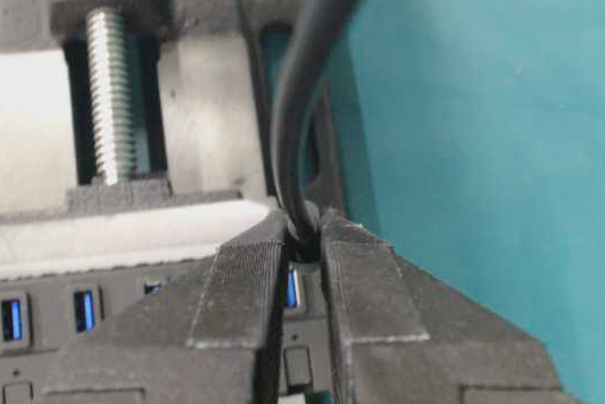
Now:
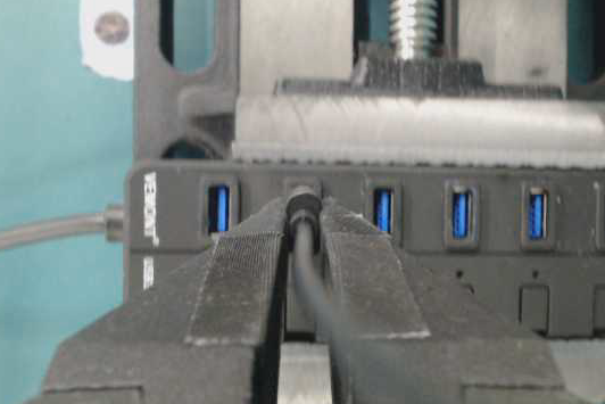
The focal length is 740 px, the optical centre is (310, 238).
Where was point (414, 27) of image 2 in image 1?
[115, 159]
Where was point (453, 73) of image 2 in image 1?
[145, 190]
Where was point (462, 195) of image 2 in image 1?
[153, 287]
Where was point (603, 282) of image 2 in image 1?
[291, 345]
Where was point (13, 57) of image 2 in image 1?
out of view
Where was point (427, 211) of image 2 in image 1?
[123, 304]
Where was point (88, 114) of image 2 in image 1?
out of view
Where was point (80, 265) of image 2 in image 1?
out of view
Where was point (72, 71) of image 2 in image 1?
out of view
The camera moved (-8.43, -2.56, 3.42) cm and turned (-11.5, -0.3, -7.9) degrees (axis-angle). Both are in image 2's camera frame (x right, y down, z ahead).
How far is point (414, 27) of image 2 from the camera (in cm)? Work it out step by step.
Match in image 1: (115, 159)
Lens distortion: small
Without the rotation = (115, 159) rotated by (11.5, 0.3, 7.9) degrees = (134, -24)
Shift in x = 134 − 414 = -280 px
Pixels from centre = 134 − 310 = -176 px
Depth = (focal length × move right − pixels from centre × move ahead) / shift = (740 × (-8.43) − (-176) × 3.42) / (-280) = (-6238.2 − (-601.92)) / (-280) = -5636.28 / (-280) = 20.1 cm
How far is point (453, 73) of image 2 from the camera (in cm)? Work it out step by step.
Match in image 1: (145, 190)
Lens distortion: small
Without the rotation = (145, 190) rotated by (11.5, 0.3, 7.9) degrees = (162, 14)
Shift in x = 162 − 453 = -291 px
Pixels from centre = 162 − 310 = -148 px
Depth = (focal length × move right − pixels from centre × move ahead) / shift = (740 × (-8.43) − (-148) × 3.42) / (-291) = (-6238.2 − (-506.16)) / (-291) = -5732.04 / (-291) = 19.7 cm
